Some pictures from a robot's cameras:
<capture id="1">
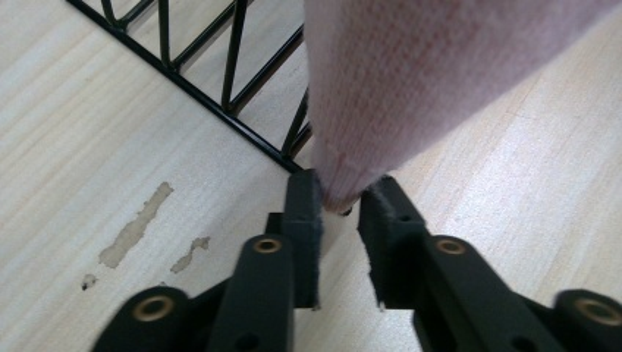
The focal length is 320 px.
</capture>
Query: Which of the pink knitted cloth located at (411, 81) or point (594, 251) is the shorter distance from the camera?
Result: The pink knitted cloth located at (411, 81)
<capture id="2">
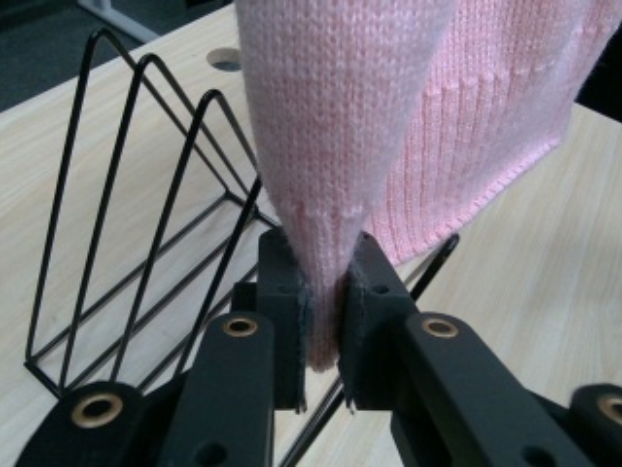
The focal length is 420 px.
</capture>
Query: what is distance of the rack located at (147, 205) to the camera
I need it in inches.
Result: 13.3 in
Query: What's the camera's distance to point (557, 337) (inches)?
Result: 13.2 in
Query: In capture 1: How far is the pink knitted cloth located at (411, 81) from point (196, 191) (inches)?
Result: 4.1 in
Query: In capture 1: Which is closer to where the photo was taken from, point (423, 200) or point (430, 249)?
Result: Point (430, 249)
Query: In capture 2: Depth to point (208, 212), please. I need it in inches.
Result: 13.5 in
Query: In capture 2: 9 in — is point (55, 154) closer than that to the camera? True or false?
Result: False
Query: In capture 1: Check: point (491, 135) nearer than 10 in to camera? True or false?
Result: True
